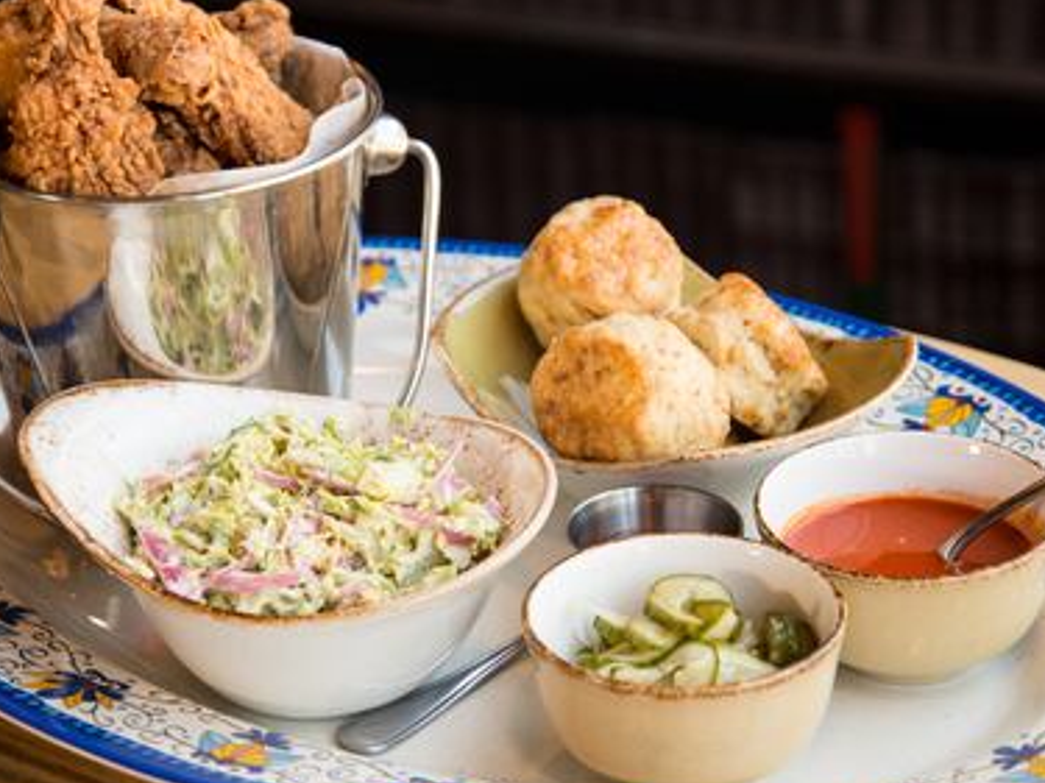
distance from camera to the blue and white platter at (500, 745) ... 38.4 inches.
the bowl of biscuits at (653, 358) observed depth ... 41.6 inches.
